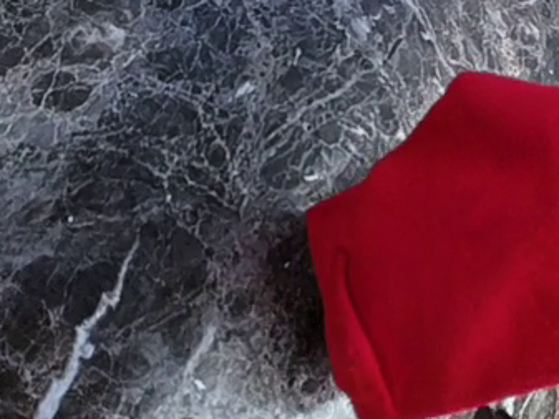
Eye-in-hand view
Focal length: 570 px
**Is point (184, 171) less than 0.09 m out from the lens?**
nope

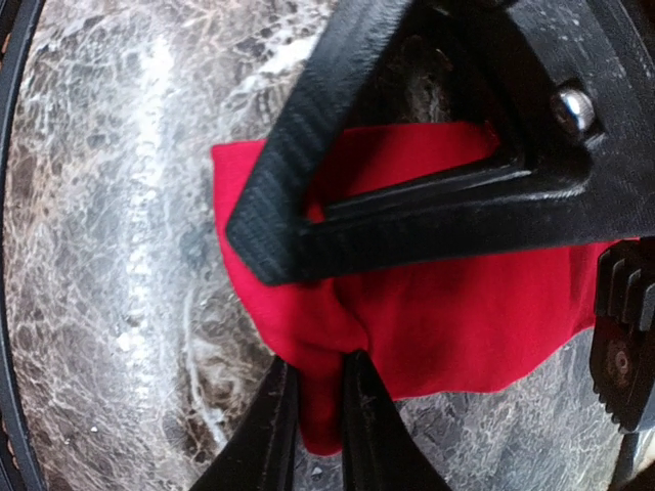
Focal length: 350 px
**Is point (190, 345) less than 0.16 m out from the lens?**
yep

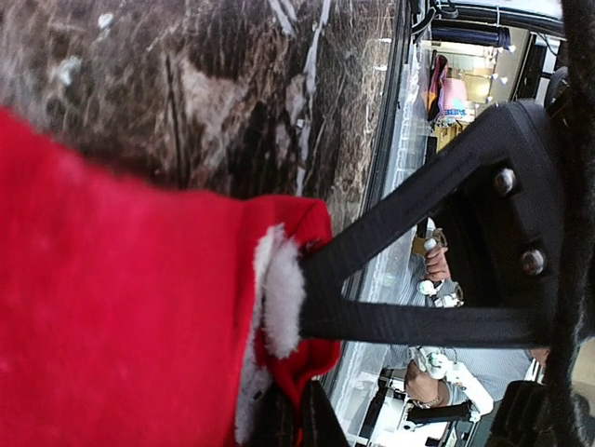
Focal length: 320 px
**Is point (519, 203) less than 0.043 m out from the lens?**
nope

